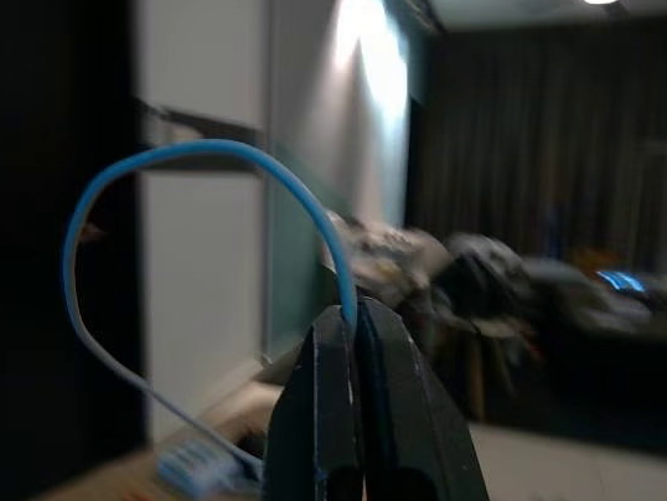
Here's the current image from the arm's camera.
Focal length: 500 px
For this image, determine the depth of the point at x=135, y=478. Use cm. Digits only.
=> 52.7
For this image, determine the depth of the point at x=335, y=468. Use cm. Digits only.
=> 6.4
For this image, determine the depth of the point at x=201, y=495. Use cm. Digits only.
=> 48.9
For this image, determine the depth of the point at x=201, y=499. Use cm. Digits only.
=> 49.0
For this image, determine the depth of the point at x=110, y=481. Use cm. Digits only.
=> 52.1
For this image, determine the depth of the point at x=346, y=361. Use cm. Digits only.
=> 8.3
i need the depth for the point at x=315, y=406
Use cm. Digits only.
=> 7.4
